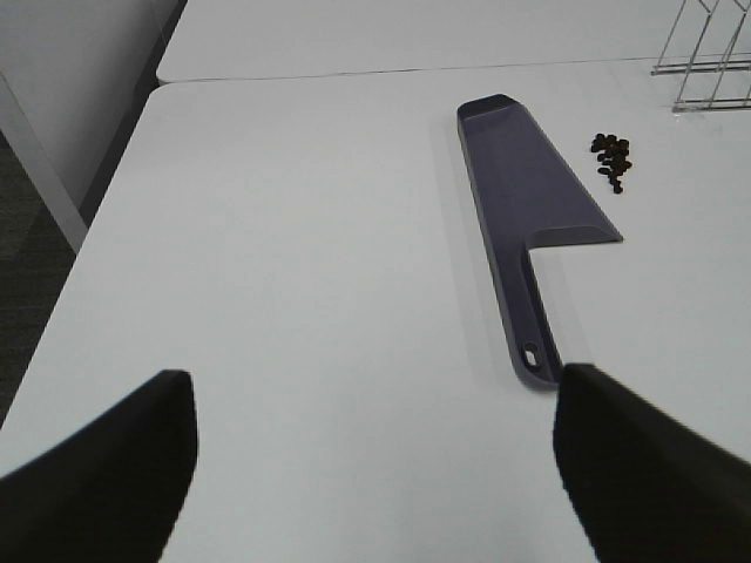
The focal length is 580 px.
> Before grasping the dustpan, should you move the gripper right? True or false?
True.
> What's the depth of the dustpan in this frame?
Approximately 0.503 metres.
